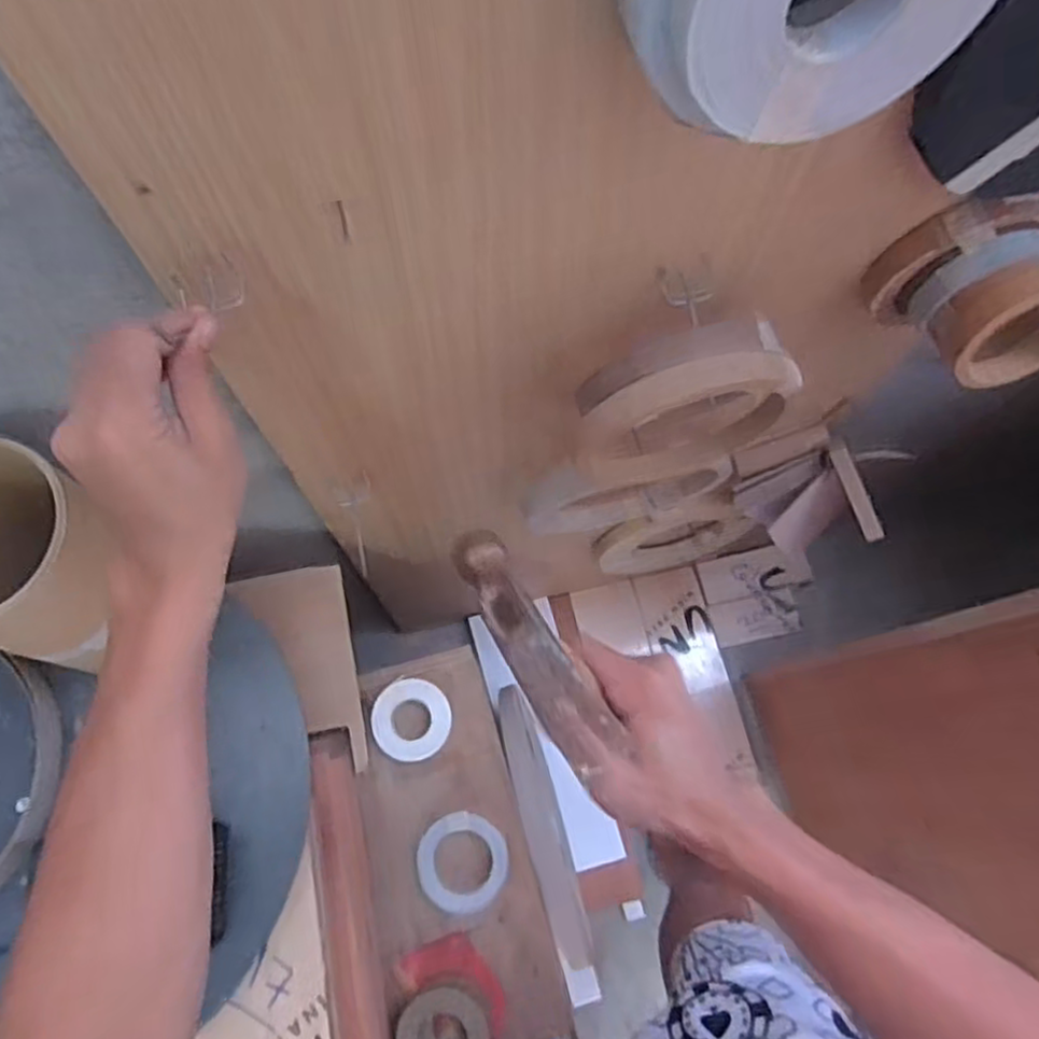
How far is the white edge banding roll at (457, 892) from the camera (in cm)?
78.1
